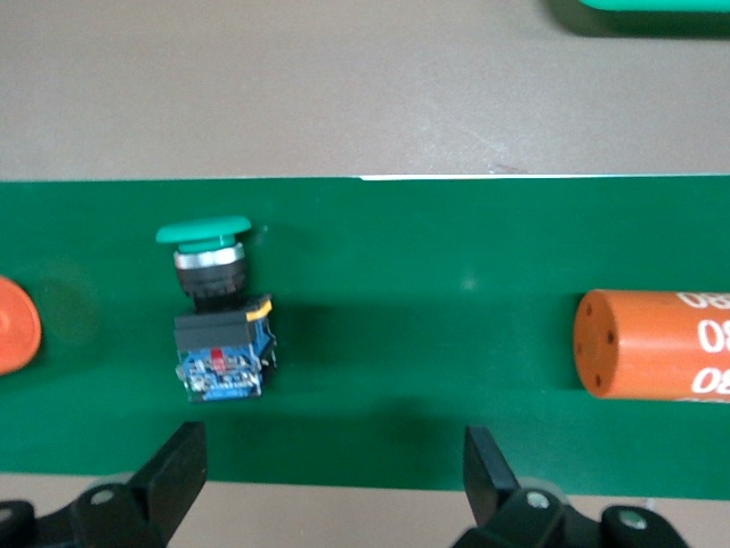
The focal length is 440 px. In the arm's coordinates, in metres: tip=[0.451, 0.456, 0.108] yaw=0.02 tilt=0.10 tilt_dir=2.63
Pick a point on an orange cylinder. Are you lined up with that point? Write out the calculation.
Orange cylinder: pixel (645, 345)
Spot straight below the gripper: (352, 395)
Error right in the image ~ 0.112 m
Error up in the image ~ 0.034 m
Image right, in the arm's axes = (cos(yaw), sin(yaw)) = (cos(0.02), sin(0.02)) = (1.000, 0.020)
Image up, in the arm's axes = (-sin(yaw), cos(yaw)) = (-0.020, 1.000)
Move = error right * image right + error up * image up = 0.112 * (1.000, 0.020) + 0.034 * (-0.020, 1.000) = (0.111, 0.036) m
Goal = tip + move = (0.451, 0.456) + (0.111, 0.036) = (0.562, 0.492) m
Distance to move = sqrt(0.111**2 + 0.036**2) = 0.117 m
Lined up (within 0.02 m)? 0.117 >= 0.02, so no
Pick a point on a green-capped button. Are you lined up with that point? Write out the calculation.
Green-capped button: pixel (201, 234)
Spot straight below the gripper: (352, 395)
Error right in the image ~ -0.060 m
Error up in the image ~ 0.076 m
Image right, in the arm's axes = (cos(yaw), sin(yaw)) = (cos(0.02), sin(0.02)) = (1.000, 0.020)
Image up, in the arm's axes = (-sin(yaw), cos(yaw)) = (-0.020, 1.000)
Move = error right * image right + error up * image up = -0.060 * (1.000, 0.020) + 0.076 * (-0.020, 1.000) = (-0.062, 0.075) m
Goal = tip + move = (0.451, 0.456) + (-0.062, 0.075) = (0.389, 0.531) m
Distance to move = sqrt((-0.062)**2 + 0.075**2) = 0.097 m
Lined up (within 0.02 m)? 0.097 >= 0.02, so no
